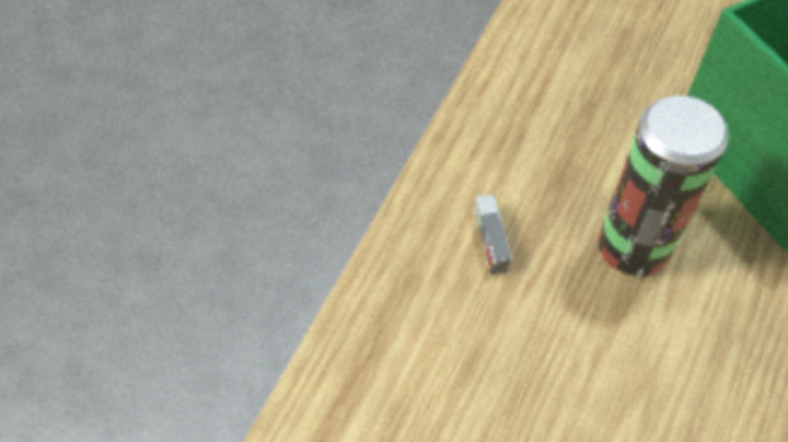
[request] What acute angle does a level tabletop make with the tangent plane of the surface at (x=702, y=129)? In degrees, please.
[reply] 0
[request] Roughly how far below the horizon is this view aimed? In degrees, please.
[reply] 55
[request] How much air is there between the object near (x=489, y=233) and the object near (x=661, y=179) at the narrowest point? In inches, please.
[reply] 2.6
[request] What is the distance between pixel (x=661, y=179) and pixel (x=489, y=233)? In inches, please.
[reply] 5.2
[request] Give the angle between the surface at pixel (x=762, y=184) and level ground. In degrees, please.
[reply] 90
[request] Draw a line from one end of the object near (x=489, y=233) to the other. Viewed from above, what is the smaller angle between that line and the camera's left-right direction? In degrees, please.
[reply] 81
